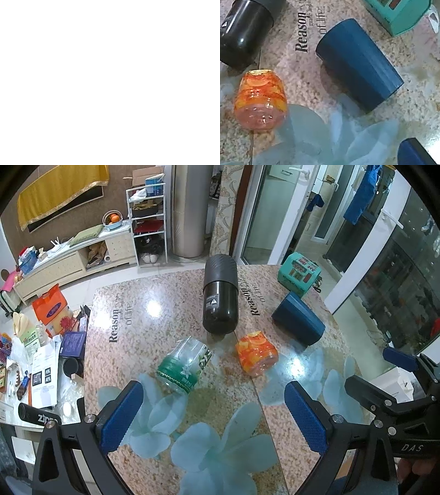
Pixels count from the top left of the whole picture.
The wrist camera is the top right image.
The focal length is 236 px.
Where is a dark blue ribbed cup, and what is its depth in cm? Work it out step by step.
Position in the image: (358, 65)
Opposite edges: (329, 30), (386, 99)
Span in pixels = √((386 - 329)² + (99 - 30)²) = 89 px
Actual span ≈ 11.6 cm
Depth = focal length · actual span / span in pixels = 236 · 11.6 / 89 = 30.8 cm
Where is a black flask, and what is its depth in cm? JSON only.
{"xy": [252, 20], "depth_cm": 32.5}
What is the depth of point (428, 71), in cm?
35.7
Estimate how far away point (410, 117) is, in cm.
31.6
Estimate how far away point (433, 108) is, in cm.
32.2
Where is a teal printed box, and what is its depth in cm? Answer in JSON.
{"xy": [394, 3], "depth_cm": 33.2}
